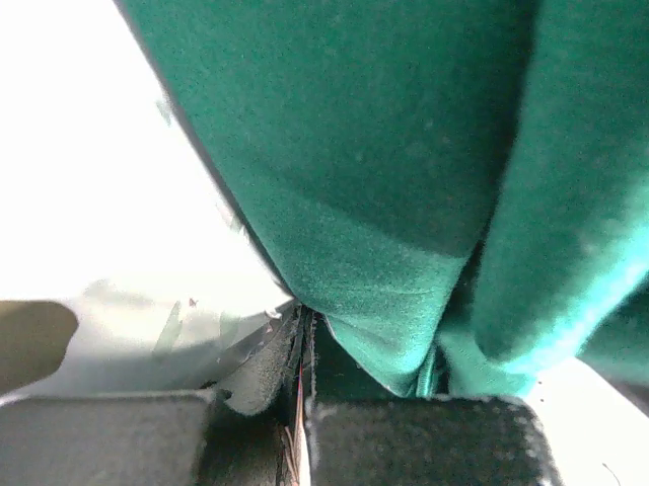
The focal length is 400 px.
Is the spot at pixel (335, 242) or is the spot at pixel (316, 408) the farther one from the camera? spot at pixel (335, 242)
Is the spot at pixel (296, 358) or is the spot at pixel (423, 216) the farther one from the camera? spot at pixel (296, 358)
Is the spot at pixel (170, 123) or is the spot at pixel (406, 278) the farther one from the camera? spot at pixel (406, 278)
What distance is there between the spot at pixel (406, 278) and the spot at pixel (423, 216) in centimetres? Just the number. 2
